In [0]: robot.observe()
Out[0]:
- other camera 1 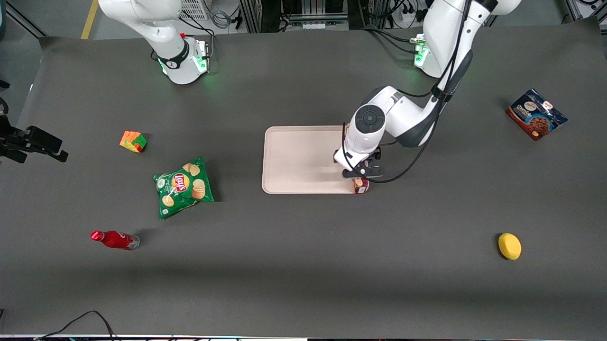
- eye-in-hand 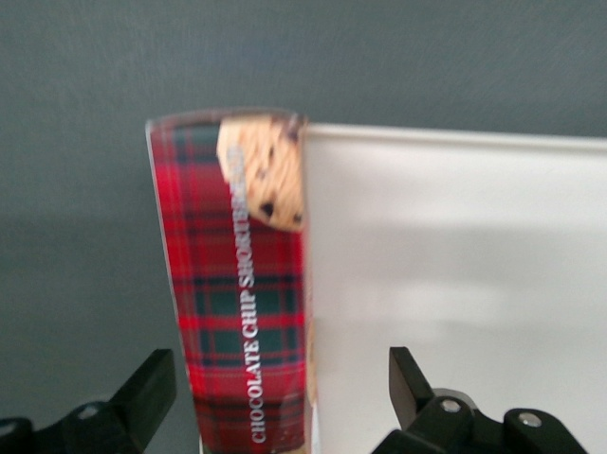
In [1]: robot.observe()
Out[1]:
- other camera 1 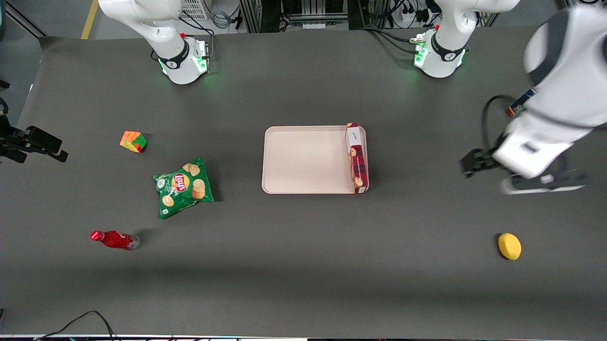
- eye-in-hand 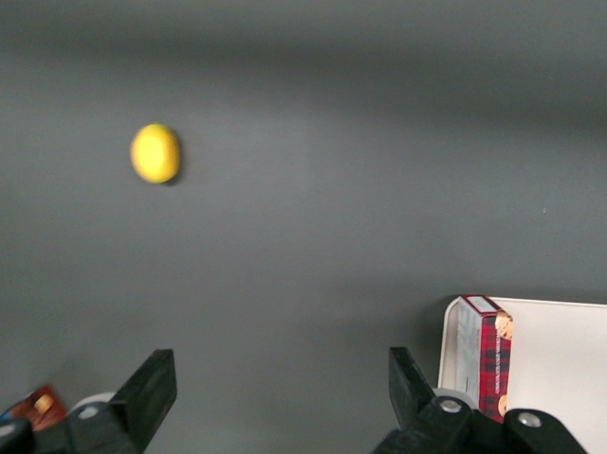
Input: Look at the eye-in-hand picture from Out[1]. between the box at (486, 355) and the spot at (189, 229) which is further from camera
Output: the spot at (189, 229)
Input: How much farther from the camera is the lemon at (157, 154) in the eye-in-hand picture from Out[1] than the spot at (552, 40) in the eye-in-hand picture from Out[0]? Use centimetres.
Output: 33.8 cm
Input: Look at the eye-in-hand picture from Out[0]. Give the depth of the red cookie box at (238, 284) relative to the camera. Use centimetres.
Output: 13.3 cm
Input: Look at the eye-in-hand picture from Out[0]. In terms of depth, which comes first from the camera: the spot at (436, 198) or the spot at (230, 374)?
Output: the spot at (230, 374)
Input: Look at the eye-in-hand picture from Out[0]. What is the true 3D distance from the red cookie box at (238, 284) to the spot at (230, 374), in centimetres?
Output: 3.6 cm
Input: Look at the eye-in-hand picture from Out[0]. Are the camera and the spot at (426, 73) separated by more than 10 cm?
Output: yes
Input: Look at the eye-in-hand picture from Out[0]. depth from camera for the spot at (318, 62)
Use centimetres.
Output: 17.7 cm
